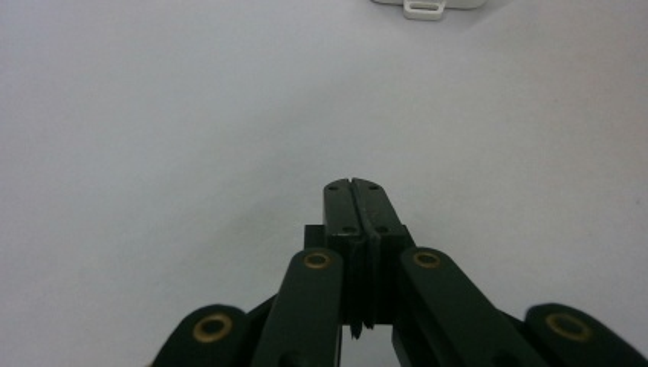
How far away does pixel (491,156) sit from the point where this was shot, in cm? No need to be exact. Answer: 16 cm.
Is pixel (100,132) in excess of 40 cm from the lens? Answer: No
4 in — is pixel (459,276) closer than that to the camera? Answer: Yes
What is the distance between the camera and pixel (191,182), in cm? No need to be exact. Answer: Its depth is about 16 cm.
